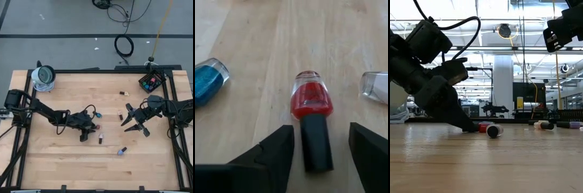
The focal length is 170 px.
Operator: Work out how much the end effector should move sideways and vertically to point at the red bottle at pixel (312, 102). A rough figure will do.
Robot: 1 centimeter left; 2 centimeters up
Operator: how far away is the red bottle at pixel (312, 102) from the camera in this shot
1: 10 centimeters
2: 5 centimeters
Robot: 1
